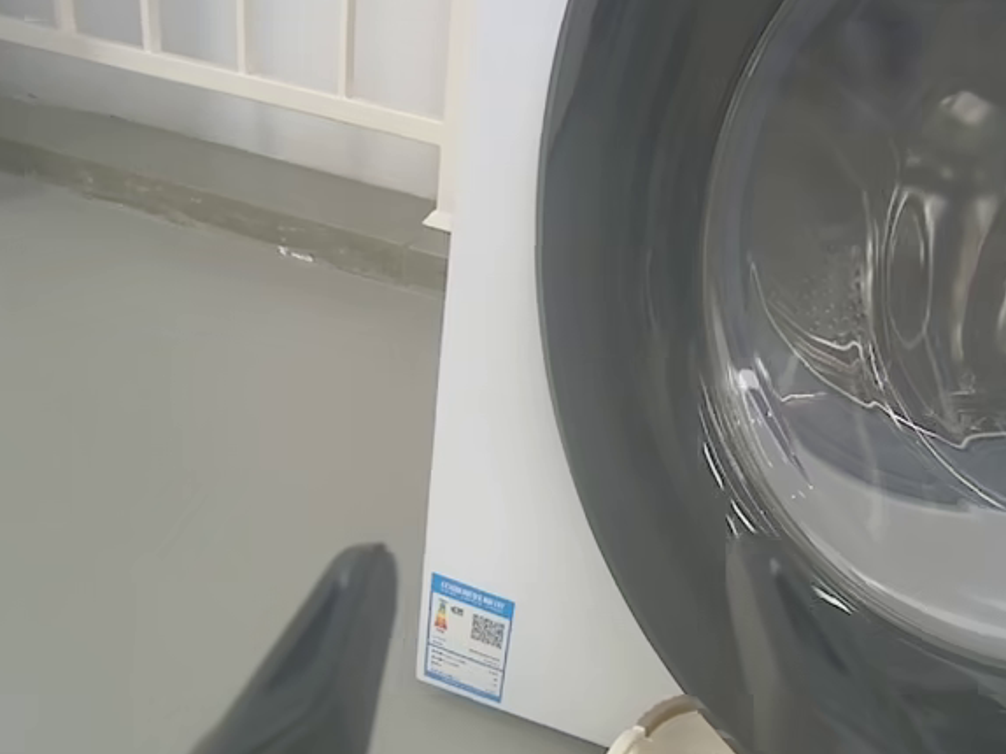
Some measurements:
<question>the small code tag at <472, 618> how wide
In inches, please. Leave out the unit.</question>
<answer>2.5</answer>
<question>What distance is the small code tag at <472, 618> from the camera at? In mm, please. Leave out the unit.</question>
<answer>627</answer>
